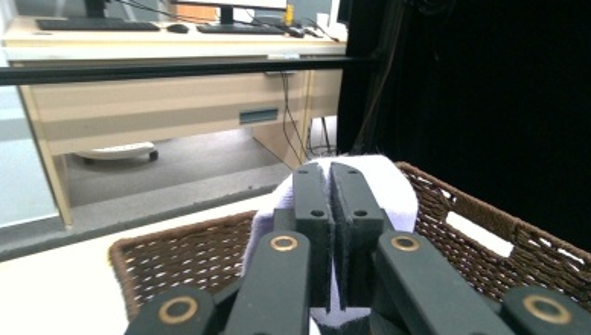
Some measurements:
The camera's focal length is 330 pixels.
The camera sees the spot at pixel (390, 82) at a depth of 160 centimetres.
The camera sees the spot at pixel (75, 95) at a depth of 121 centimetres.
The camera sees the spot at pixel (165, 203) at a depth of 160 centimetres.
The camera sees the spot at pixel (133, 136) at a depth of 140 centimetres.
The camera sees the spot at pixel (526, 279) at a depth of 36 centimetres.
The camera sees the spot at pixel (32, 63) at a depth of 107 centimetres.
